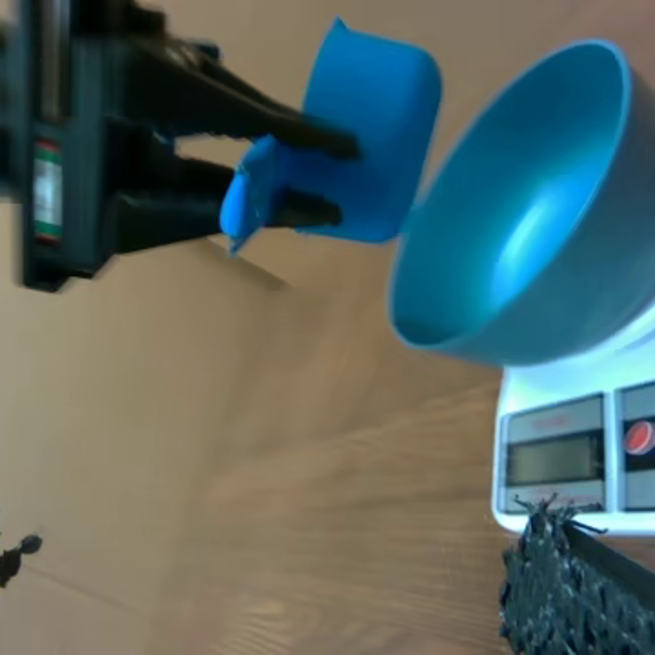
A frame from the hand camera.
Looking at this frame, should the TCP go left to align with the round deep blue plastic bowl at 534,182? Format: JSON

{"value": false}

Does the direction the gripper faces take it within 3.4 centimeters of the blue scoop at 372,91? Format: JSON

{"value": false}

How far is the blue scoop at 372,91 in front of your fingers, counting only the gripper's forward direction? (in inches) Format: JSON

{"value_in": 6.4}

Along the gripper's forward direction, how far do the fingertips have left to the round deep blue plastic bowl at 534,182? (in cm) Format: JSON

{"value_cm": 28.3}

